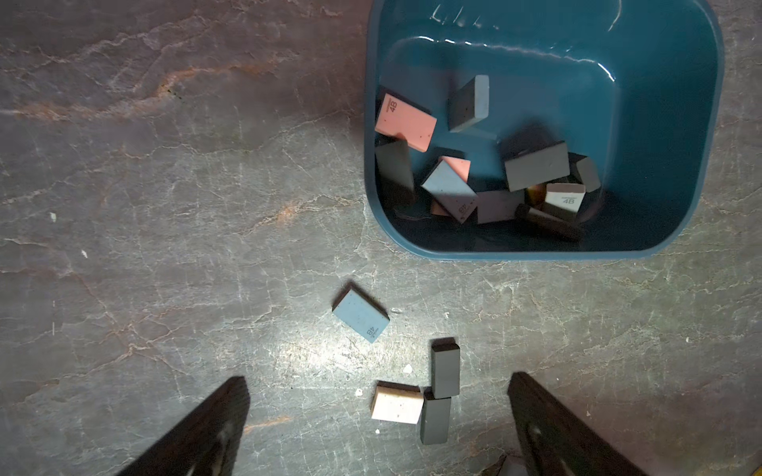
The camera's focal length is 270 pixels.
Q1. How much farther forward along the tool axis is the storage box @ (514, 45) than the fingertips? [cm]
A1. approximately 19.2 centimetres

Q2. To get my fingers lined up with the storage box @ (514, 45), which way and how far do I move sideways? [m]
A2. right by 0.109 metres

